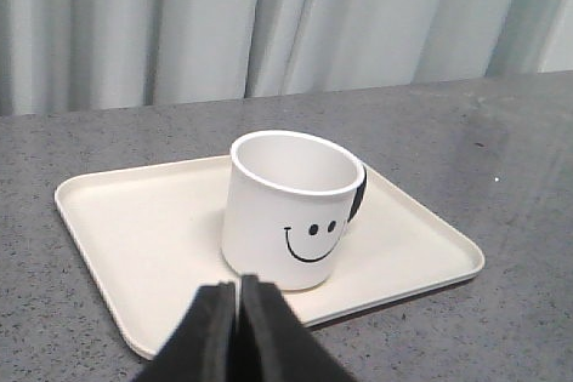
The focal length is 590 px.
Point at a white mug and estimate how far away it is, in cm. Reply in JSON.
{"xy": [296, 192], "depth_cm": 36.2}
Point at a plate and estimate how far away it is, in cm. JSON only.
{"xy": [145, 223], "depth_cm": 46.5}
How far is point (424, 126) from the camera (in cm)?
74.7
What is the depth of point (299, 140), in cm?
43.8
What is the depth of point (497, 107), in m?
0.855
